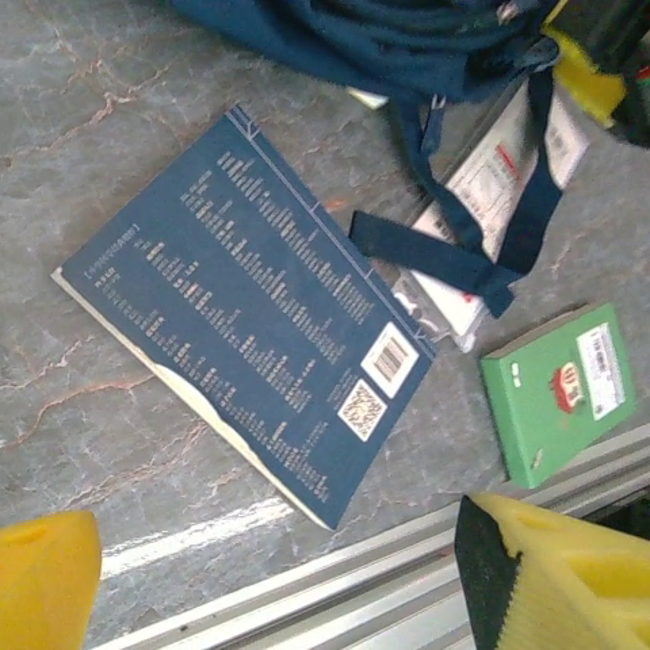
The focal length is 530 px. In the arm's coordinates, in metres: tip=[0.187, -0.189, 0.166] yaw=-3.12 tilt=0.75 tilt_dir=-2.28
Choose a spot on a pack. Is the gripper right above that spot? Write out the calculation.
Pack: at (428, 54)
Going straight down, the gripper lands at: (88, 434)
Gap right in the image ≈ 0.149 m
Gap up in the image ≈ 0.182 m
Image right, in the arm's axes = (cos(yaw), sin(yaw)) = (cos(-3.12), sin(-3.12)) = (-1.000, -0.022)
Image up, in the arm's axes = (-sin(yaw), cos(yaw)) = (0.022, -1.000)
Move = gap right × image right + gap up × image up = 0.149 × (-1.000, -0.022) + 0.182 × (0.022, -1.000) = (-0.145, -0.185) m
Target = tip + move = (0.187, -0.189) + (-0.145, -0.185) = (0.042, -0.374) m
Distance to move = √((-0.145)² + (-0.185)²) = 0.235 m
Lined up (within 0.02 m)? 0.235 ≥ 0.02, so no
